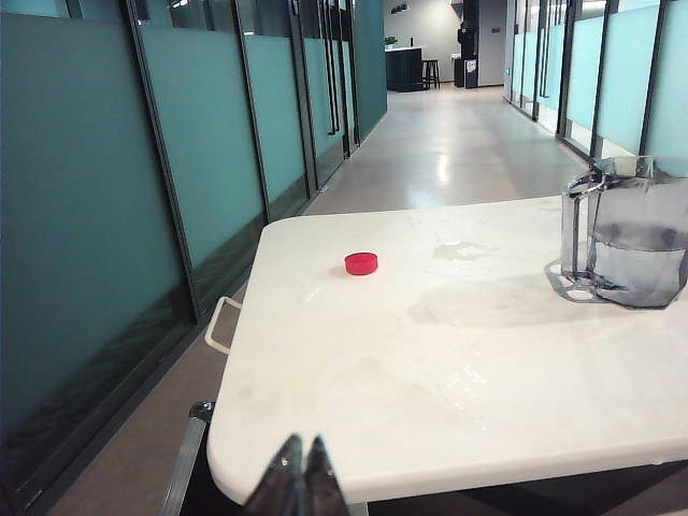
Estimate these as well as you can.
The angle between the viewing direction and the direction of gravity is 67°.
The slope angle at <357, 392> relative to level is 0°.
